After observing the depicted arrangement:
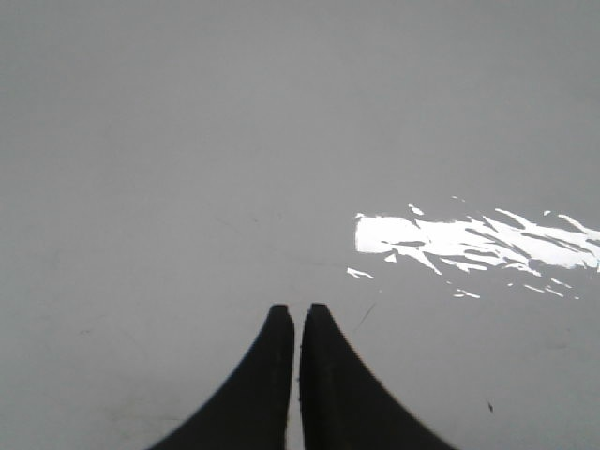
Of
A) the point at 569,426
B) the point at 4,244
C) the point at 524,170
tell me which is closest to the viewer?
the point at 569,426

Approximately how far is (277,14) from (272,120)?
0.284ft

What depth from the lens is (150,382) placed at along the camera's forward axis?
0.212 m

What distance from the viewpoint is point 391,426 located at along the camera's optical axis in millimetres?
67

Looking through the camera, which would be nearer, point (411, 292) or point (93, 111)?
point (411, 292)

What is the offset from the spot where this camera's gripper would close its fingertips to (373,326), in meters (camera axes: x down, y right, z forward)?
(0.025, 0.036, 0.107)

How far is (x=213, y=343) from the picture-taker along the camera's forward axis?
22.0 cm

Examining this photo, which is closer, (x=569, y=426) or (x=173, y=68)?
(x=569, y=426)

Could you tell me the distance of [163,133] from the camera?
0.273 metres

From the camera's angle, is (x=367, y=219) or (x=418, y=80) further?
(x=418, y=80)

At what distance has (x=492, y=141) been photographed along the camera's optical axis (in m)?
0.273

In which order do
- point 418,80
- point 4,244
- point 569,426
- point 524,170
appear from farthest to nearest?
point 418,80 → point 524,170 → point 4,244 → point 569,426

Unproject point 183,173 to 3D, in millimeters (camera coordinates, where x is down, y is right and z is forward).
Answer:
(-18, -66, 261)

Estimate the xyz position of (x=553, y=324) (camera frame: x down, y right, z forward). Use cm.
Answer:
(5.7, 12.1, 22.3)

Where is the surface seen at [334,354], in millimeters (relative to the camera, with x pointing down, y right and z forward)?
(28, 6, 88)

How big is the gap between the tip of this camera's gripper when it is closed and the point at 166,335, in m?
0.126

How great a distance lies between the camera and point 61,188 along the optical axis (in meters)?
0.256

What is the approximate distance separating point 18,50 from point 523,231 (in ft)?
1.061

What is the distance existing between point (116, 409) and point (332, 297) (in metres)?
0.110

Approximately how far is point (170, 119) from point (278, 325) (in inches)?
8.18

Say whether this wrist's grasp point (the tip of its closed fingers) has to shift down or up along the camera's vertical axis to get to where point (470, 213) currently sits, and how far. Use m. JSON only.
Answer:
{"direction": "up", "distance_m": 0.029}

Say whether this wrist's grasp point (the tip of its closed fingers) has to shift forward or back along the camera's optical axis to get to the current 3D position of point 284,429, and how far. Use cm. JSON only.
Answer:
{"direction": "back", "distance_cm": 5.1}

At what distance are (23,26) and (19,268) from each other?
0.170m

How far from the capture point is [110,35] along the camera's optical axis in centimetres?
30.5

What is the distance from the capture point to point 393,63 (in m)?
0.298

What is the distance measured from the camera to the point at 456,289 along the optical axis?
0.232m

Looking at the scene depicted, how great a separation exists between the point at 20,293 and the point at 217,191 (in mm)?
108
